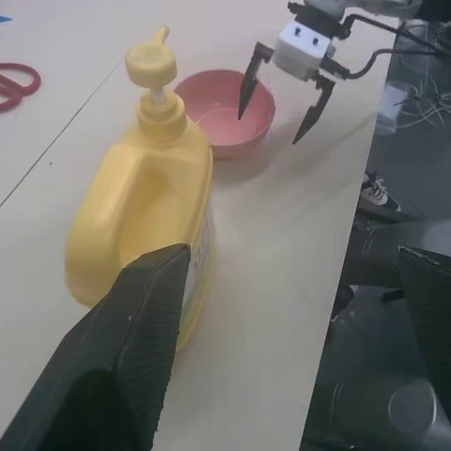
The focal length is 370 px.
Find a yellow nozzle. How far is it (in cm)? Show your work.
Position in the image: (151, 66)
Opposite edges: (126, 65), (172, 54)
Apparent size = √((172 − 126)² + (65 − 54)²) = 47 px
True size ≈ 2.6 cm
Distance = focal length × true size ÷ apparent size = 370 × 2.6 ÷ 47 = 20.5 cm
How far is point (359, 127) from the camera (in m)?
0.525
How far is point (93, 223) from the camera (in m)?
0.194
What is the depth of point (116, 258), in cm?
20.2
